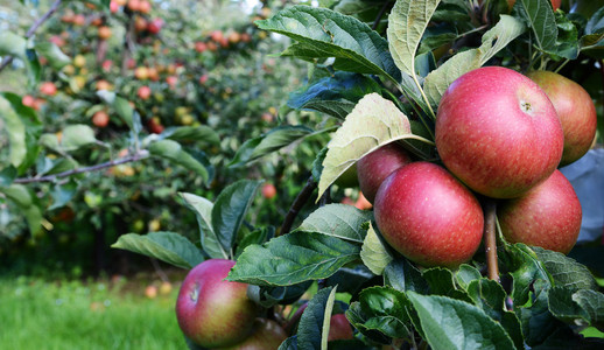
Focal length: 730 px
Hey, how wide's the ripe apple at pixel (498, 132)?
7.3 centimetres
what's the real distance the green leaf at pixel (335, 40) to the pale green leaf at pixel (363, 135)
7.2 centimetres
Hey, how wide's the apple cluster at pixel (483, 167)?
14.1 centimetres
